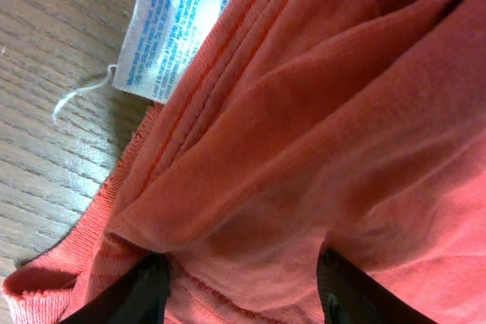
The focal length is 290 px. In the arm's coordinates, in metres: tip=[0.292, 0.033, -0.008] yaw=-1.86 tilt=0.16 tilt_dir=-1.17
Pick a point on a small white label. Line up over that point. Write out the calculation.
Small white label: at (172, 23)
Spot straight below the gripper: (240, 265)
Gap right in the picture ≈ -0.017 m
Gap up in the picture ≈ 0.072 m
Picture right, in the arm's axes = (cos(yaw), sin(yaw)) = (cos(-1.86), sin(-1.86)) = (-0.285, -0.958)
Picture up, in the arm's axes = (-sin(yaw), cos(yaw)) = (0.958, -0.285)
Move = gap right × picture right + gap up × picture up = -0.017 × (-0.285, -0.958) + 0.072 × (0.958, -0.285) = (0.074, -0.004) m
Goal = tip + move = (0.292, 0.033) + (0.074, -0.004) = (0.366, 0.029) m
Length of the move = √(0.074² + (-0.004)²) = 0.074 m
Lined up already (within 0.02 m)? 0.074 ≥ 0.02, so no
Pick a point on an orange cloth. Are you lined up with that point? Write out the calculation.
Orange cloth: at (336, 134)
Spot straight below the gripper: (240, 265)
Gap right in the picture ≈ 0.022 m
Gap up in the picture ≈ 0.046 m
Picture right, in the arm's axes = (cos(yaw), sin(yaw)) = (cos(-1.86), sin(-1.86)) = (-0.285, -0.958)
Picture up, in the arm's axes = (-sin(yaw), cos(yaw)) = (0.958, -0.285)
Move = gap right × picture right + gap up × picture up = 0.022 × (-0.285, -0.958) + 0.046 × (0.958, -0.285) = (0.038, -0.034) m
Goal = tip + move = (0.292, 0.033) + (0.038, -0.034) = (0.330, -0.001) m
Length of the move = √(0.038² + (-0.034)²) = 0.051 m
Lined up (within 0.02 m)? 0.051 ≥ 0.02, so no
